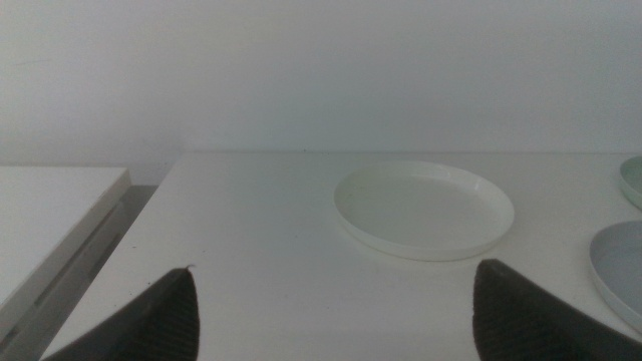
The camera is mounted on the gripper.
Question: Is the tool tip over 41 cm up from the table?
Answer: No

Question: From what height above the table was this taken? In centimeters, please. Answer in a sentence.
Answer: The camera is at 25.0 cm.

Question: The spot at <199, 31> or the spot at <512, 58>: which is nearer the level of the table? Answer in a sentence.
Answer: The spot at <512, 58> is lower.

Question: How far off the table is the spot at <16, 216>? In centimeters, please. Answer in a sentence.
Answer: It's 0.0 cm up.

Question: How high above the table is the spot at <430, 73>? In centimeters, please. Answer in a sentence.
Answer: Its height is 10.7 cm.

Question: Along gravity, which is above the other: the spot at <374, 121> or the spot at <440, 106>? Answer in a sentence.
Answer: The spot at <440, 106> is higher.

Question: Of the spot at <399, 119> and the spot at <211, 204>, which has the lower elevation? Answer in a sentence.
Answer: It's the spot at <211, 204>.

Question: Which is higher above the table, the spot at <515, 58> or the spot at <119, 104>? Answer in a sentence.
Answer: The spot at <515, 58> is higher.

